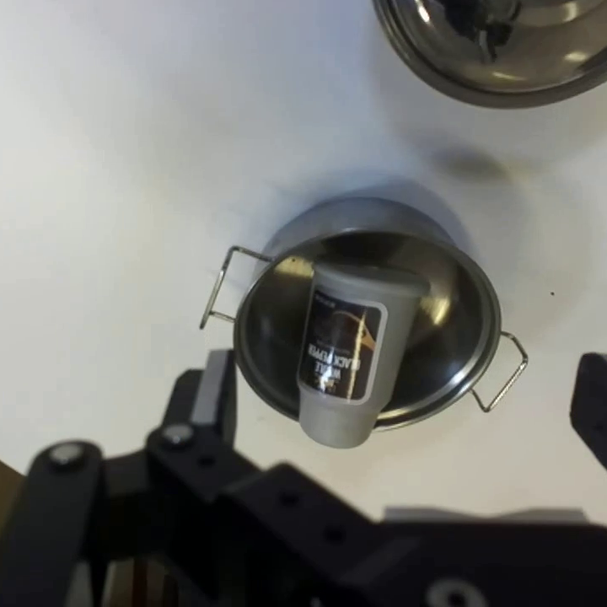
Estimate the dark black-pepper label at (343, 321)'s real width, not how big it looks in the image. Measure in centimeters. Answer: My estimate is 2.8 cm.
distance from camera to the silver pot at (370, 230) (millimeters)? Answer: 213 mm, roughly.
